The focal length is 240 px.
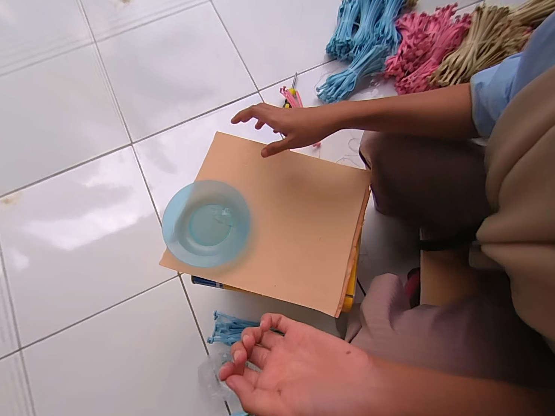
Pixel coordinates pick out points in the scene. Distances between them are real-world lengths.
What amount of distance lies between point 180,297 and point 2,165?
848 mm

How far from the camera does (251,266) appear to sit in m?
0.37

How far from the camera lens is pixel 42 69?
76.8 cm

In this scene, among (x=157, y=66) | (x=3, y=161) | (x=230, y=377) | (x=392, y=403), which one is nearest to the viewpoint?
(x=392, y=403)

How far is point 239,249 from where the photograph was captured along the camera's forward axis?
379mm

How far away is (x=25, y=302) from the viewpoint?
23.19 inches

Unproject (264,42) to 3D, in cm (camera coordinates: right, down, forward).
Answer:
(-5.8, -76.7, 112.2)

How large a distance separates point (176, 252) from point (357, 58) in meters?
0.68

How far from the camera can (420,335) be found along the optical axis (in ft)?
0.86

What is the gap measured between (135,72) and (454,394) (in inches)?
61.04

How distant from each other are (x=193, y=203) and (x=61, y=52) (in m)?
0.82

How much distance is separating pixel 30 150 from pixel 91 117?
24.2 centimetres

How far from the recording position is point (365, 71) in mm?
672

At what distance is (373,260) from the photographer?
2.040 ft

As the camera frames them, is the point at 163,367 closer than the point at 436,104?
No

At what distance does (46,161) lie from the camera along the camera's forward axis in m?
0.94

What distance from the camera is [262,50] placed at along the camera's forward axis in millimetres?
1173

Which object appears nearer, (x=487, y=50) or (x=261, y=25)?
(x=487, y=50)

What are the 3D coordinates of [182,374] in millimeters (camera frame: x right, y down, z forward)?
(-241, 422, 614)

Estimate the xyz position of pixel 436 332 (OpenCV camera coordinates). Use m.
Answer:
(0.178, 0.139, 0.272)

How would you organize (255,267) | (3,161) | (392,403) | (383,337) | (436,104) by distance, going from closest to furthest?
(392,403) < (383,337) < (436,104) < (255,267) < (3,161)

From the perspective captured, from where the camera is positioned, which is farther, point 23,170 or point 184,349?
point 23,170

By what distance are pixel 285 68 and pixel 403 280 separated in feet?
3.97
